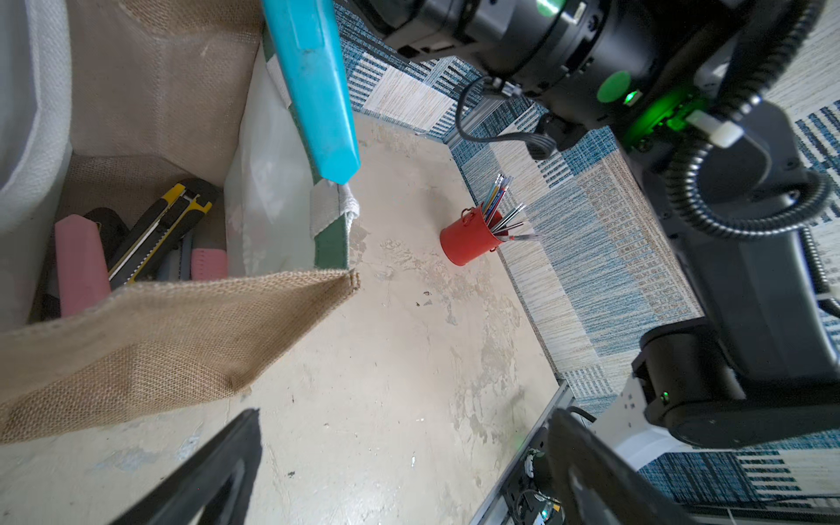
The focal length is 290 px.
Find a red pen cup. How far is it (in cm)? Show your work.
Location: (468, 239)
Opposite edges: (444, 252), (487, 224)
Size in pixels = sqrt((487 - 444)^2 + (252 - 224)^2) = 51 px
Physical size: about 10.9 cm
Distance = focal length * physical size / size in pixels = 290 * 10.9 / 51 = 62.0 cm
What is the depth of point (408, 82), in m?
0.67
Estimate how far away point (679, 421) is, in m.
0.24
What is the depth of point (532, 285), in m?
0.83
